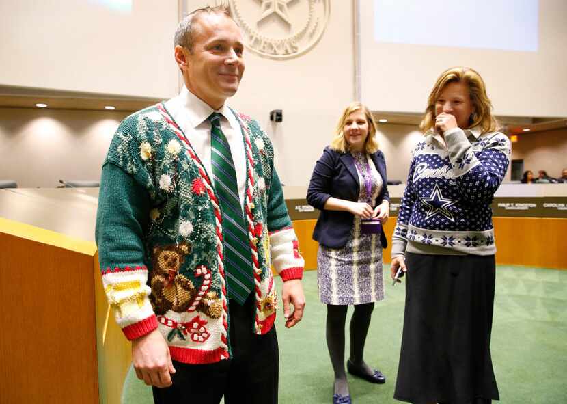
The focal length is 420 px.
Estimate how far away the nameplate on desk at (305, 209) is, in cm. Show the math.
Opposite edges: (294, 209), (314, 208)
Real size ≈ 24.7 cm
Apparent size = √((314 - 294)² + (209 - 208)²) = 20 px
Depth = focal length · real size / apparent size = 420 · 24.7 / 20 = 518.7 cm
